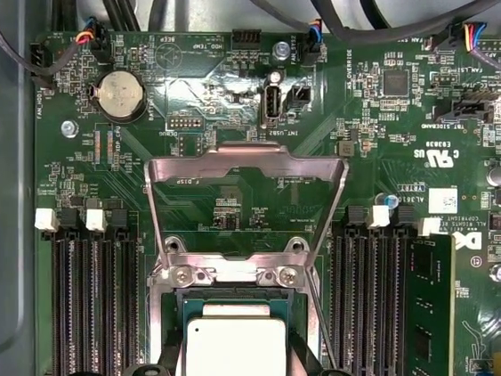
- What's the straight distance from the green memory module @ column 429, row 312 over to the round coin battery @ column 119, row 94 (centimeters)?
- about 15.6 centimeters
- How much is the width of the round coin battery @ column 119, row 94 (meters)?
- about 0.023 meters
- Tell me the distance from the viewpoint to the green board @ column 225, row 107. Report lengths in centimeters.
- about 15.8 centimeters
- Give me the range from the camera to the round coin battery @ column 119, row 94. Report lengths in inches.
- about 6.0 inches
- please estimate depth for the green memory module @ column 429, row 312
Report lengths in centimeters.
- about 13.9 centimeters
